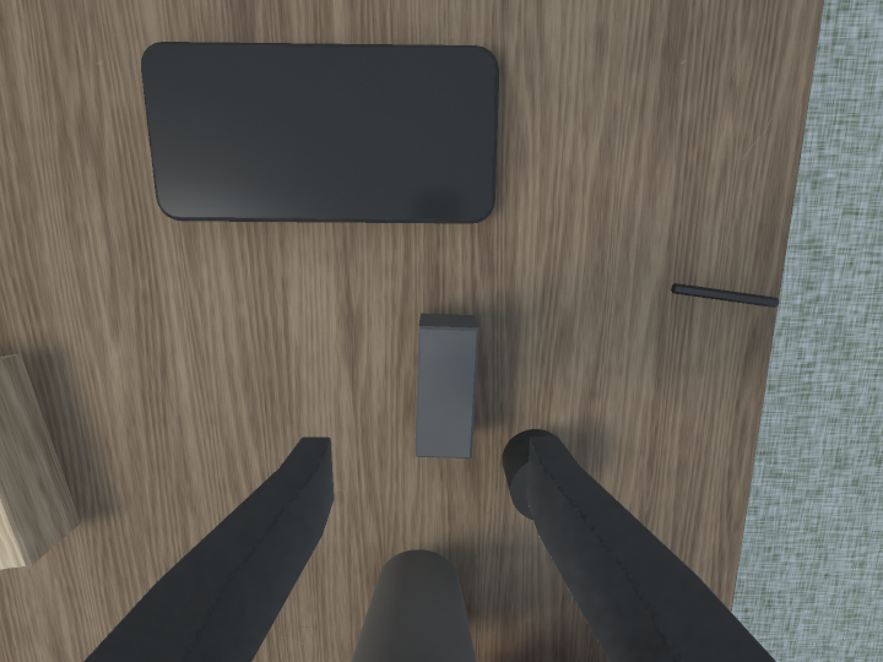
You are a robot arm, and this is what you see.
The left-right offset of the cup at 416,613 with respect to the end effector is 0.7 cm to the left.
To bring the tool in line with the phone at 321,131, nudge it left.
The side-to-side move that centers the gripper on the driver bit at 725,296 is 14.5 cm to the right.
